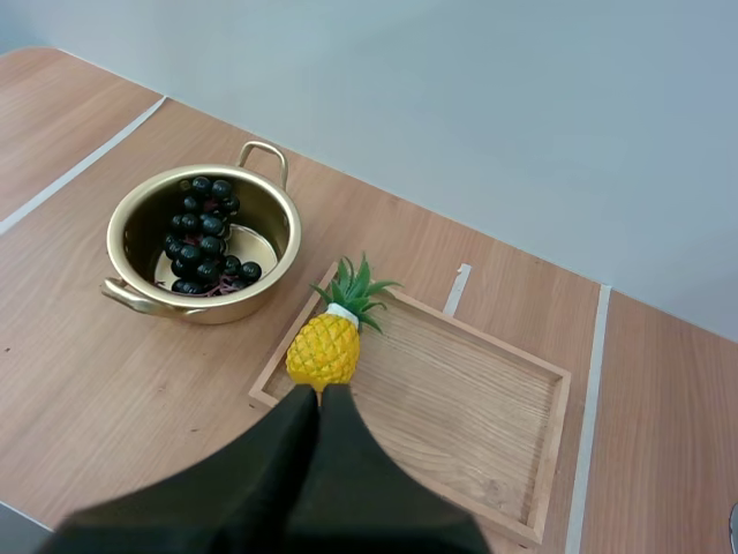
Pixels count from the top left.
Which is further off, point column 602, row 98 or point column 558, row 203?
point column 558, row 203
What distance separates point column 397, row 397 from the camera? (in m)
0.404 m
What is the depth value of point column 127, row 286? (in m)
0.353 m
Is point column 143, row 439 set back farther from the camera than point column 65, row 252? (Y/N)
N
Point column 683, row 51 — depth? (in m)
0.327 m
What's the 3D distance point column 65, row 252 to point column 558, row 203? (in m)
0.507 m
